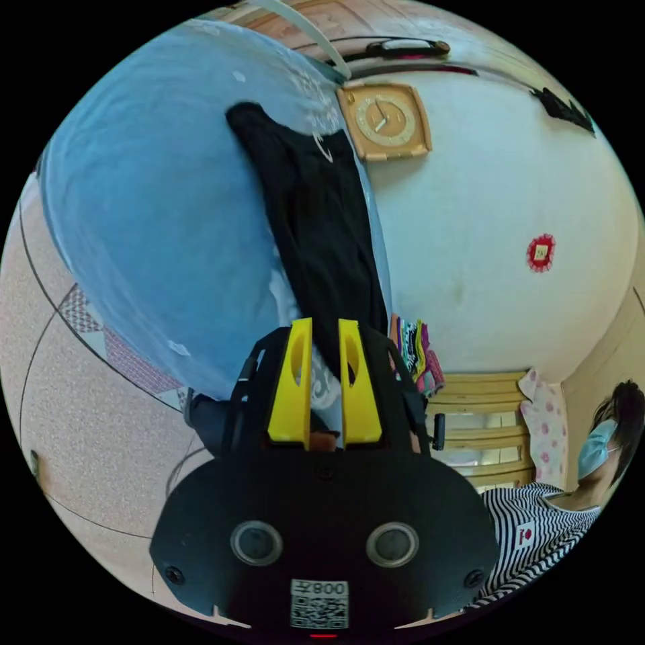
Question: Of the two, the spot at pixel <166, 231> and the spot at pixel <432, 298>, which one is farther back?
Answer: The spot at pixel <432, 298>.

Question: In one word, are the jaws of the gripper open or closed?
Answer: Open

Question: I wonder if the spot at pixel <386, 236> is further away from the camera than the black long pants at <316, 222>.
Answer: Yes.

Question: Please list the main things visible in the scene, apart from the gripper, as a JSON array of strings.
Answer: ["blue cloth", "black garment", "clock", "red decoration", "slatted chair", "person in a striped top", "stack of colourful items"]

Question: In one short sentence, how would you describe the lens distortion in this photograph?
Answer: The photograph has strong fisheye distortion within a circular frame surrounded by black.

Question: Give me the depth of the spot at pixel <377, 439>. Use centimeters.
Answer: Approximately 6.1 centimeters.

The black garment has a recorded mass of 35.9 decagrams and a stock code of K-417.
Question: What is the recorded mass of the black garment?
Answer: 35.9 decagrams

